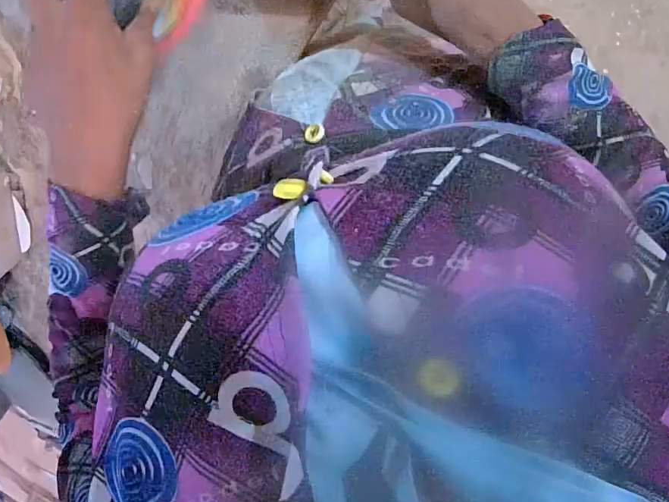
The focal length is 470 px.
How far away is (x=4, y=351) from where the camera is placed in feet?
2.024

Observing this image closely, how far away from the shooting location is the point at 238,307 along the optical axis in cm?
16.2

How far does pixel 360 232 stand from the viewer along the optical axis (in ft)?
0.530

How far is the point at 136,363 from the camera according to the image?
172 millimetres

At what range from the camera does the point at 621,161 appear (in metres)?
0.251

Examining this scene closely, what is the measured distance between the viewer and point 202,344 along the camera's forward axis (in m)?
0.162

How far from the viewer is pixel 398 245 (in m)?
0.157

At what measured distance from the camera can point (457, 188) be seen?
0.527ft

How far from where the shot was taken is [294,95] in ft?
0.961
